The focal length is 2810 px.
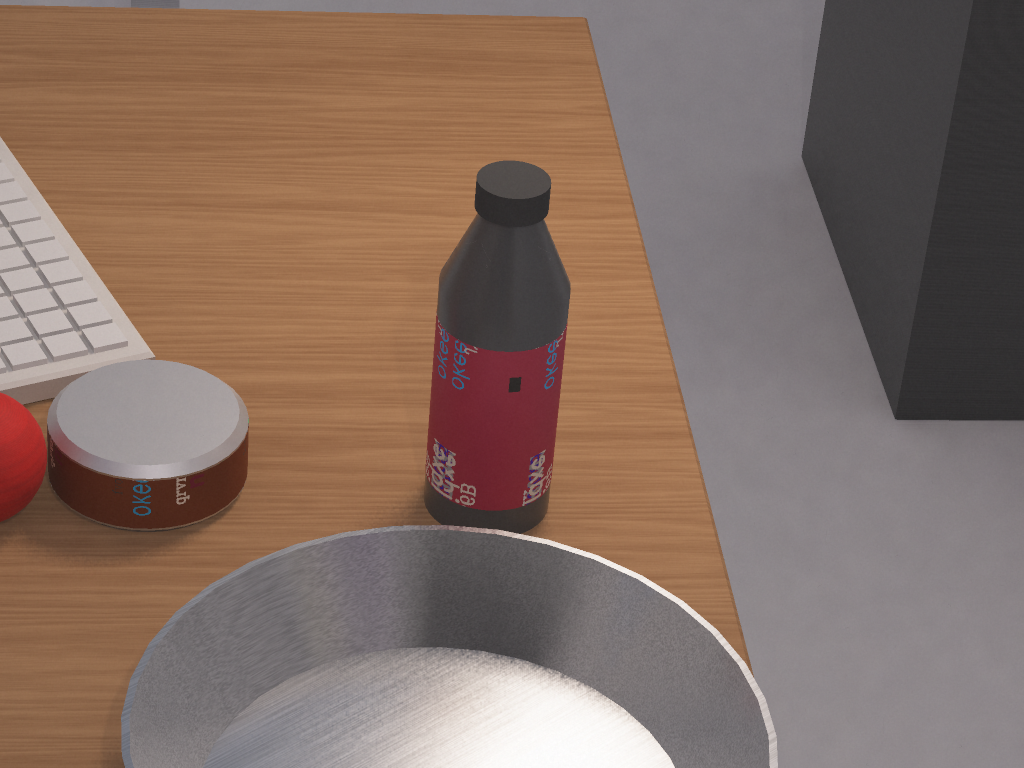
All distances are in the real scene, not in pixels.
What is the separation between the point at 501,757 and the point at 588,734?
37 mm

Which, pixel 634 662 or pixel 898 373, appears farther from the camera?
pixel 898 373

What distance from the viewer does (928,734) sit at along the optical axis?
2.067m

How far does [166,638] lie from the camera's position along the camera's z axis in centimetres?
105.8

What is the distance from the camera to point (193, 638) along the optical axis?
3.513 ft

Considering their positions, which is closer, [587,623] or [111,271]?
[587,623]

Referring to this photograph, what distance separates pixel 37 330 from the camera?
1266 millimetres

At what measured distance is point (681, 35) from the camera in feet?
9.666

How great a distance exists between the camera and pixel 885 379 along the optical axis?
2.422m

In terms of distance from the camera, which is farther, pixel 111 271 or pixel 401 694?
pixel 111 271

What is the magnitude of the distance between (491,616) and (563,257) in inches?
11.89

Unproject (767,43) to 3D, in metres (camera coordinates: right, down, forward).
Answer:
(0.268, -0.357, 2.946)

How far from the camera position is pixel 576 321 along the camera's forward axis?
1336 mm

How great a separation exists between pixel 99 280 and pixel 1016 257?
3.834ft

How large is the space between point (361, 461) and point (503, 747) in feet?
0.639

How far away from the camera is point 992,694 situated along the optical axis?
2.109m

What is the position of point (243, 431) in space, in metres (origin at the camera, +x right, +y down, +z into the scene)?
(-0.114, 0.020, 1.189)
